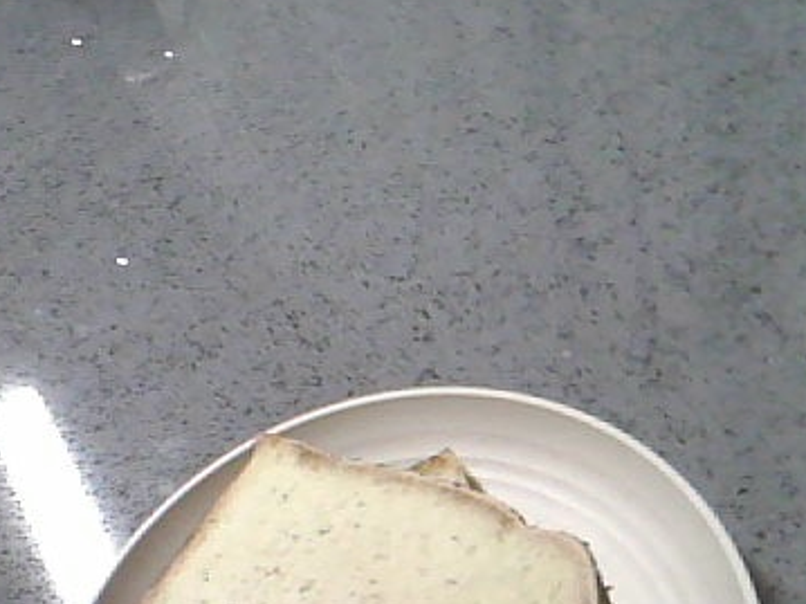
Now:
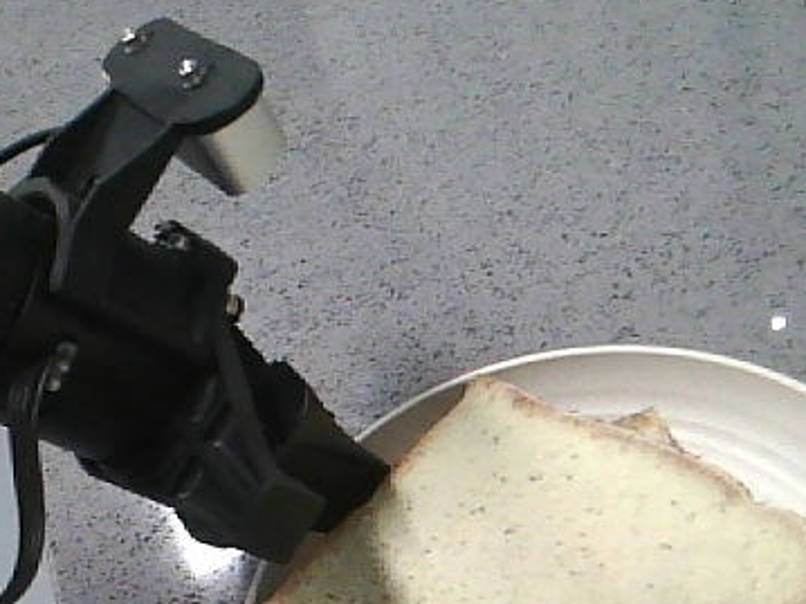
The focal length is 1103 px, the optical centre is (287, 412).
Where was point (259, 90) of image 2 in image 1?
moved
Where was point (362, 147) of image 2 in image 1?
[167, 207]
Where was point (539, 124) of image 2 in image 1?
[337, 173]
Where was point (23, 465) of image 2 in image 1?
moved
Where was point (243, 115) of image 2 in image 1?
moved
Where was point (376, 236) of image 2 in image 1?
[184, 296]
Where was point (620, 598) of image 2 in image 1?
out of view
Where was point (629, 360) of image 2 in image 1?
[423, 403]
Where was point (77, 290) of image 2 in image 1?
moved
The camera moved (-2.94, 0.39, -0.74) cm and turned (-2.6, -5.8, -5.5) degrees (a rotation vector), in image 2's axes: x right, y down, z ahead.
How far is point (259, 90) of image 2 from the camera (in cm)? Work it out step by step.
Same point in image 1: it moved, so can't triangulate
Depth by eye ≈ 26.5 cm
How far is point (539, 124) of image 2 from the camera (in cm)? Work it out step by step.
Same point in image 1: (337, 173)
Lens distortion: small
With the camera's turn undone = (337, 173) rotated by (2.6, 5.8, 5.5) degrees = (477, 129)
Shift in x = 477 - 539 = -62 px
Pixels from centre = 477 - 287 = 190 px
Depth = (focal length × move right - pixels from centre × move ahead) / shift = (1103 × (-2.94) - 190 × (-0.74)) / (-62) = (-3242.82 - (-140.6)) / (-62) = -3102.22 / (-62) = 50.0 cm
